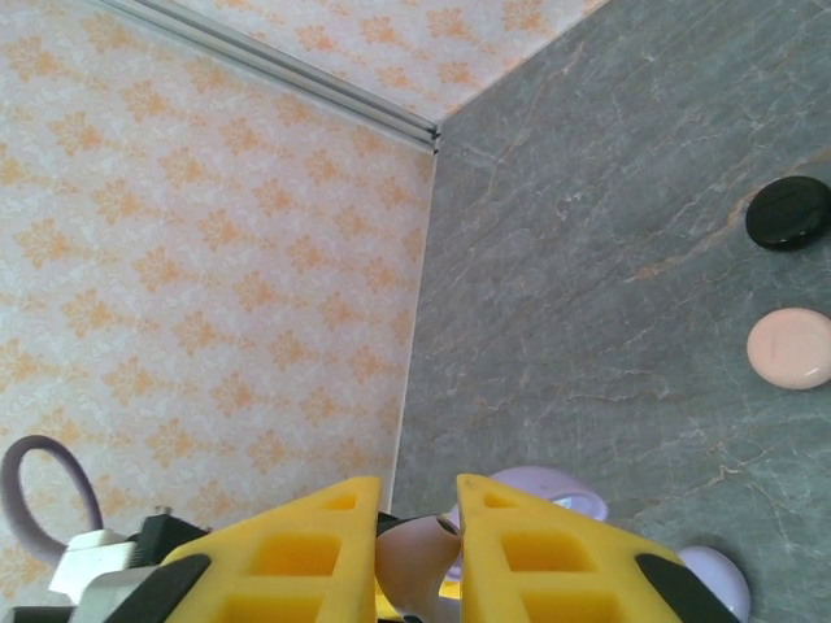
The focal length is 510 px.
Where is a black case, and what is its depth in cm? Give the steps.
Pixel: (788, 212)
Opposite edges: (788, 177), (788, 251)
Size in pixels = 251 - 177 = 74 px
Actual size: about 4.8 cm
Depth = focal length * actual size / size in pixels = 510 * 4.8 / 74 = 33.1 cm
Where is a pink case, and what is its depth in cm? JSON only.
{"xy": [790, 348], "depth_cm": 30.2}
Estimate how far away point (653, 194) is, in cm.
43.3
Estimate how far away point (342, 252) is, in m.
0.789
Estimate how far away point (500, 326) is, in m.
0.573
